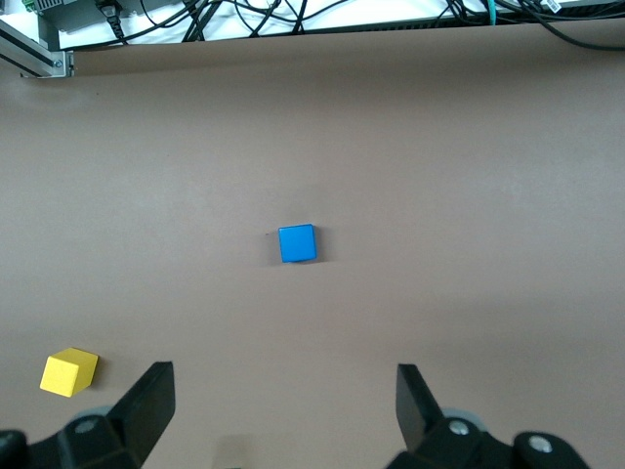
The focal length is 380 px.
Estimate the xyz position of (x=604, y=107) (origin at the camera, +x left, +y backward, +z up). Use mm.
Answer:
(-437, -566, 193)

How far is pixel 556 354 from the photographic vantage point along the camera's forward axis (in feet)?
1.867

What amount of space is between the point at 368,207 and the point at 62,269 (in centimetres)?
49.9

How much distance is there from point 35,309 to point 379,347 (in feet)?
1.813

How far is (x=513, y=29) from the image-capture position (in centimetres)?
57.1

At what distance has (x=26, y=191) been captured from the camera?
60.4 cm

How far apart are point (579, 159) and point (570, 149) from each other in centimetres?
2.0

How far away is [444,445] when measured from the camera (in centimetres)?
9.8

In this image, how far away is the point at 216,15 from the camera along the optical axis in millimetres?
588

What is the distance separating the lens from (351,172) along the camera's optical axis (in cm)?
58.2

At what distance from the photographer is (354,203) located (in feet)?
1.909

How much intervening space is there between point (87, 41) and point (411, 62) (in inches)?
20.29

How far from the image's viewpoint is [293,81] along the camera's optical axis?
0.586 metres

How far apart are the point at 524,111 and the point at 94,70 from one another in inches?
26.69

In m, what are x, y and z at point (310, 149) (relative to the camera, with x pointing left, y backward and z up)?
(0.008, -0.584, 0.134)

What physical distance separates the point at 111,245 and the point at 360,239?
394 mm

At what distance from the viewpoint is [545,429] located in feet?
1.868

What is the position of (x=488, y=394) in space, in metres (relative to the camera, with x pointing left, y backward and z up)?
(-0.266, -0.574, -0.242)
